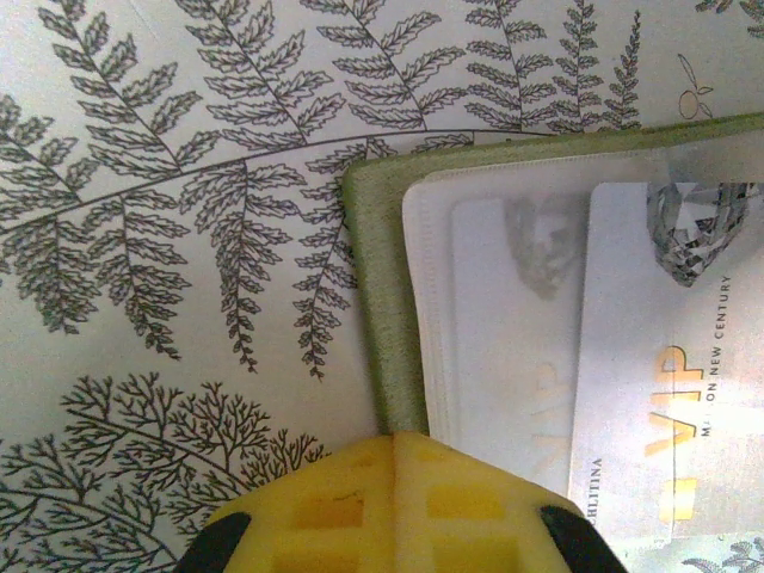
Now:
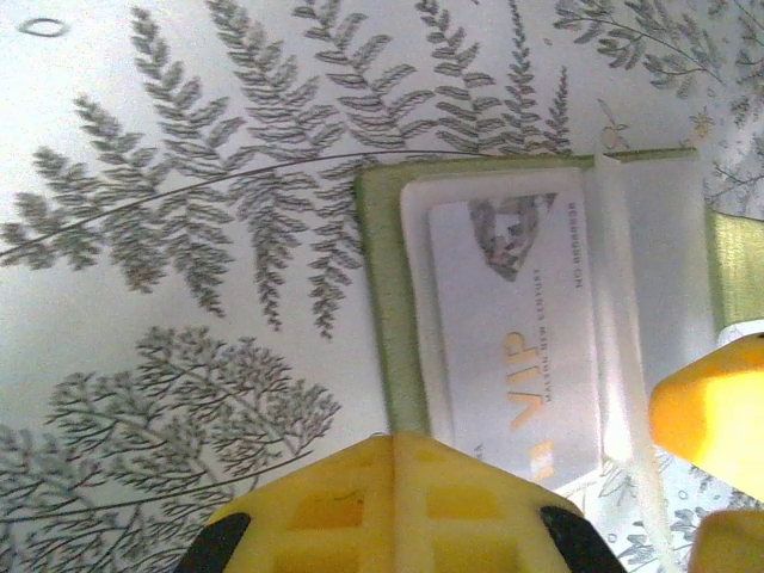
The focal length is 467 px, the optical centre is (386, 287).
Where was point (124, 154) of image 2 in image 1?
[30, 148]
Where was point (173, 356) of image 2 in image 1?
[112, 412]
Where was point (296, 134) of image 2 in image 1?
[275, 112]
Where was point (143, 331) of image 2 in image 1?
[71, 382]
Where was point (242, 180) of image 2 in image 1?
[201, 178]
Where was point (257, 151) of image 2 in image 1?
[220, 137]
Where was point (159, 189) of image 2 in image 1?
[83, 194]
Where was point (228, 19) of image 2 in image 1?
out of view
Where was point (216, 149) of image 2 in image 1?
[162, 137]
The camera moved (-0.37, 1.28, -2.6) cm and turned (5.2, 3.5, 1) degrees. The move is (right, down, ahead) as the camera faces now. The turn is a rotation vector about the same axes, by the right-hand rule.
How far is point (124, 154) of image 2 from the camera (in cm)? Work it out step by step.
Match in image 1: (30, 148)
Lens distortion: small
Without the rotation = (30, 148) rotated by (-5.2, -3.5, -1) degrees = (-11, 194)
Parallax in x = -11 - 124 = -135 px
Pixels from centre = -11 - 386 = -397 px
Depth = (focal length * move right - pixels from centre * move ahead) / parallax = (467 * (-0.37) - (-397) * (-2.6)) / (-135) = (-172.79 - 1032.2) / (-135) = -1204.99 / (-135) = 8.9 cm
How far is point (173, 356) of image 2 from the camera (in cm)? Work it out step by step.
Match in image 1: (112, 412)
Lens distortion: small
Without the rotation = (112, 412) rotated by (-5.2, -3.5, -1) degrees = (66, 470)
Parallax in y = 470 - 356 = 114 px
Pixels from centre = 470 - 287 = 183 px
Depth = (focal length * move down - pixels from centre * move ahead) / parallax = (467 * 1.28 - 183 * (-2.6)) / 114 = (597.76 - (-475.8)) / 114 = 1073.56 / 114 = 9.4 cm
